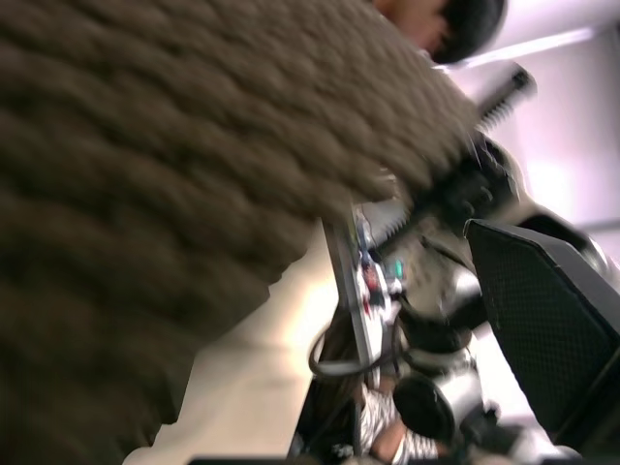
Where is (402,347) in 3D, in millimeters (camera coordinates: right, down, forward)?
(90, 108, 353)

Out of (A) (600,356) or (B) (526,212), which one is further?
(B) (526,212)

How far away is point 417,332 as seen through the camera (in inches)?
13.34

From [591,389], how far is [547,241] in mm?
29

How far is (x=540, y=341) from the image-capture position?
71 millimetres

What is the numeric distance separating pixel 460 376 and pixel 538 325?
1.038ft

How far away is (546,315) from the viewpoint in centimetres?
6.9

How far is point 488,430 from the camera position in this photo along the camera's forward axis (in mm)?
334

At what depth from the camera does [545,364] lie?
0.070 meters

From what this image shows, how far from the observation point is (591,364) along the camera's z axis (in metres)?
0.060

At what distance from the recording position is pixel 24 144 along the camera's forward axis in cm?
9.9

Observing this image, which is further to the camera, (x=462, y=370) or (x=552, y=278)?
(x=462, y=370)

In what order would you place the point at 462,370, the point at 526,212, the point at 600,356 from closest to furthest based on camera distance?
the point at 600,356 → the point at 526,212 → the point at 462,370

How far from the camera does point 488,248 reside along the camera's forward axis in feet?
0.306

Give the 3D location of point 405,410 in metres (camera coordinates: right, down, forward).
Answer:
(0.094, 0.170, 0.358)

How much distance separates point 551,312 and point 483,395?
0.344 meters

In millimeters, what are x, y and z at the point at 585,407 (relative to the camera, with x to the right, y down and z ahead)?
(46, 29, 62)

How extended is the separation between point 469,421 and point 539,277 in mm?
330

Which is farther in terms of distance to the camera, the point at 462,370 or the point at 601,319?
the point at 462,370

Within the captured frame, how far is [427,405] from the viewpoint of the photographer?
34.7 cm

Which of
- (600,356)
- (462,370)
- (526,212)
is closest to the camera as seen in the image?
(600,356)

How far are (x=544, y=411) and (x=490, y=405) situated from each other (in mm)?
339
